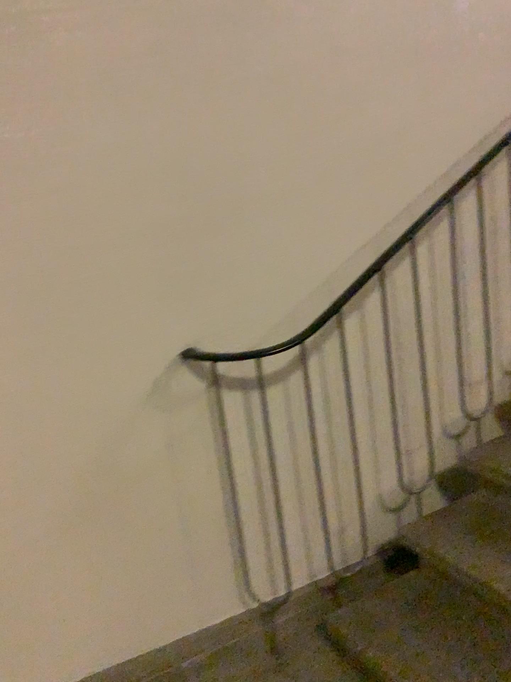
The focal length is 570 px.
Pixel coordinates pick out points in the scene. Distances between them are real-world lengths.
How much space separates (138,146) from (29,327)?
1.96 ft

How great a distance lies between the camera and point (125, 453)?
1.74 metres

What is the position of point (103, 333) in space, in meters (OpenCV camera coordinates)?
(-0.44, 0.00, 1.66)

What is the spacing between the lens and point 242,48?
5.59 feet

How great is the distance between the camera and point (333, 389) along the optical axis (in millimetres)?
2008

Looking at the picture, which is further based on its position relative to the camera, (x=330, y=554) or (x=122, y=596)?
(x=330, y=554)

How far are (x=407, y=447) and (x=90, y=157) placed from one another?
5.03 ft

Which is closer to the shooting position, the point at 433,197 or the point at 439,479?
the point at 433,197

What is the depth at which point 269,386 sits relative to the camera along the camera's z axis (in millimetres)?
1903

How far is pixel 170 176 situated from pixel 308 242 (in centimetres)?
51

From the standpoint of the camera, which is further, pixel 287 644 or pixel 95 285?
pixel 287 644

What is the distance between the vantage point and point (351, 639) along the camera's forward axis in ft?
5.47

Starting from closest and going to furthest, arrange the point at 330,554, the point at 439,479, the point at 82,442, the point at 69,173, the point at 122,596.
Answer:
the point at 69,173 → the point at 82,442 → the point at 122,596 → the point at 330,554 → the point at 439,479

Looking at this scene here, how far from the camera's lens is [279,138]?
180 centimetres

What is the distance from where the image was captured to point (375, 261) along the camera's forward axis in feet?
6.58

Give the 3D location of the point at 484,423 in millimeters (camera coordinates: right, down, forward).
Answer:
(952, 372, 2344)

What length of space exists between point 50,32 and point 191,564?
1.64 meters

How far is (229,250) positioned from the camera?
5.84ft

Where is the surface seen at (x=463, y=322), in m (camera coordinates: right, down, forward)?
(0.81, -0.04, 2.18)

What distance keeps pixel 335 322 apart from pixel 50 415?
0.97 metres

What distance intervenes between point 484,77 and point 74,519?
2.09 metres

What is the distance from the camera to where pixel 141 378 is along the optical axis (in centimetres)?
172

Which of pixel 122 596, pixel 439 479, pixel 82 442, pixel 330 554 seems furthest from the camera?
pixel 439 479
